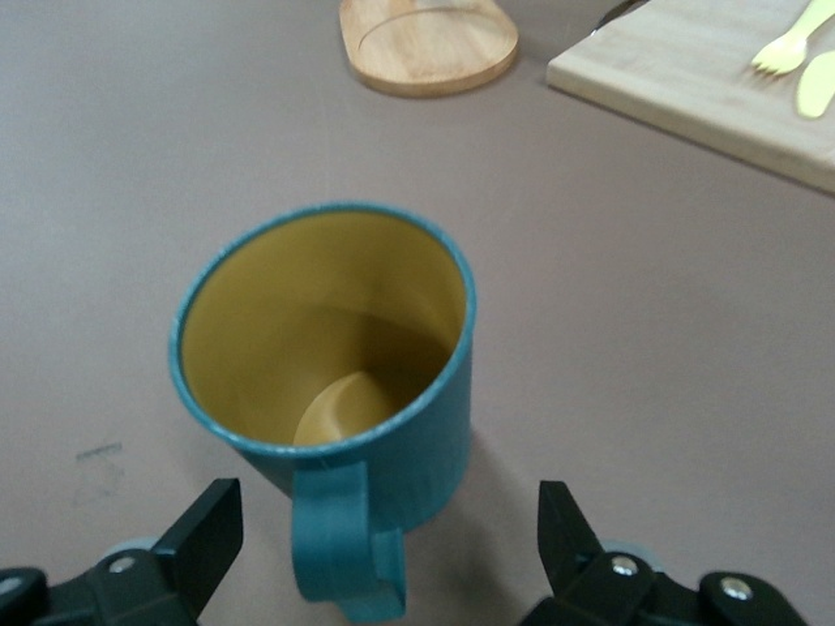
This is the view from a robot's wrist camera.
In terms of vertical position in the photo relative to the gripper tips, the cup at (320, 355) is further up.
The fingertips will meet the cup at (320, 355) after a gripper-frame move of 31 mm to the left, 44 mm up and 44 mm forward.
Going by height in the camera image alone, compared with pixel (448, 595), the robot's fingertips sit higher.
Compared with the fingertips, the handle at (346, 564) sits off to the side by 6 mm to the left.
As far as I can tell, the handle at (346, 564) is 113 mm from the camera.
